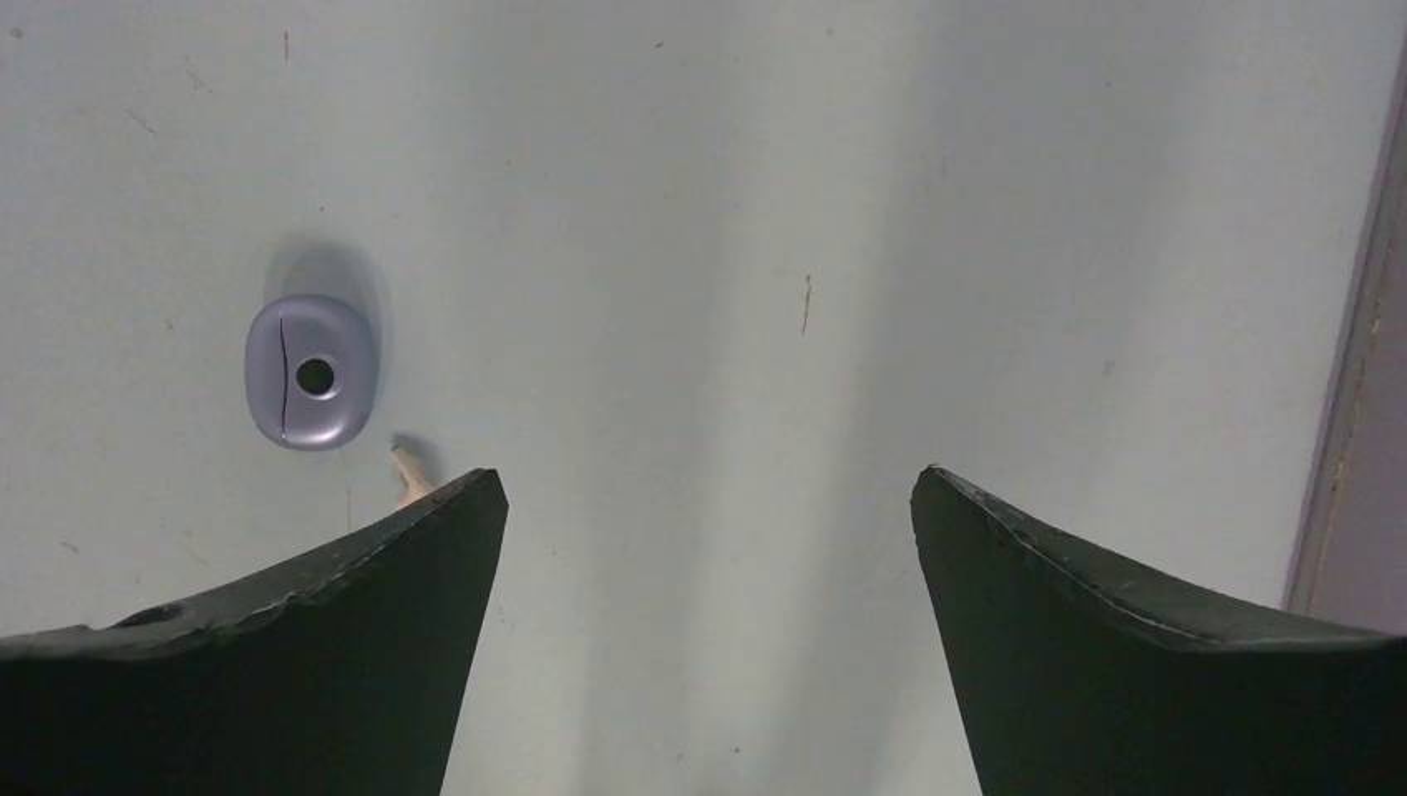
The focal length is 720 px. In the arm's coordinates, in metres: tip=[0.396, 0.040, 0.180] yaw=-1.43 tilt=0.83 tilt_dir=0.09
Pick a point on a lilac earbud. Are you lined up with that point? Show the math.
Lilac earbud: at (309, 347)
Spot straight below the gripper: (691, 418)
Gap right in the picture ≈ -0.150 m
Gap up in the picture ≈ 0.031 m
Picture right, in the arm's axes = (cos(yaw), sin(yaw)) = (cos(-1.43), sin(-1.43)) = (0.140, -0.990)
Picture up, in the arm's axes = (-sin(yaw), cos(yaw)) = (0.990, 0.140)
Move = gap right * picture right + gap up * picture up = -0.150 * (0.140, -0.990) + 0.031 * (0.990, 0.140) = (0.010, 0.153) m
Target = tip + move = (0.396, 0.040) + (0.010, 0.153) = (0.406, 0.193) m
Distance to move = sqrt(0.010^2 + 0.153^2) = 0.153 m
Lined up (within 0.02 m)? 0.153 >= 0.02, so no
